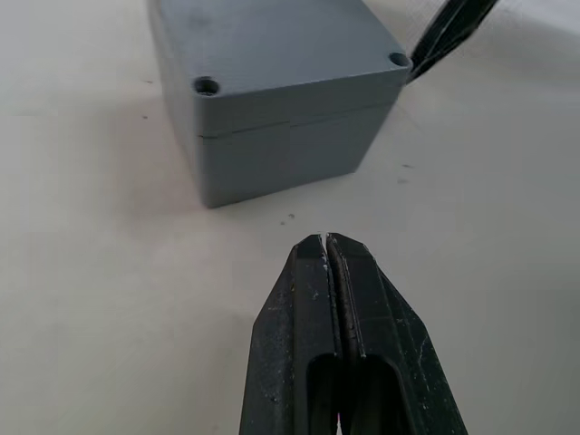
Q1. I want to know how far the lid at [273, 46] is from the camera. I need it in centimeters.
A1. I'd estimate 11.5 centimeters.

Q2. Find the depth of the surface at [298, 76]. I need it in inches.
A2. Looks like 4.3 inches.

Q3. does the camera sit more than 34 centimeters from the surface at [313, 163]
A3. Nope

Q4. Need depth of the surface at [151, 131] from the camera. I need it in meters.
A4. I'd estimate 0.158 meters.

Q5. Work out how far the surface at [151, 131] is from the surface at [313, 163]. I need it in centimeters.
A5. About 7.3 centimeters.

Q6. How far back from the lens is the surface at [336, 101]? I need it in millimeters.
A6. Close to 119 millimeters.

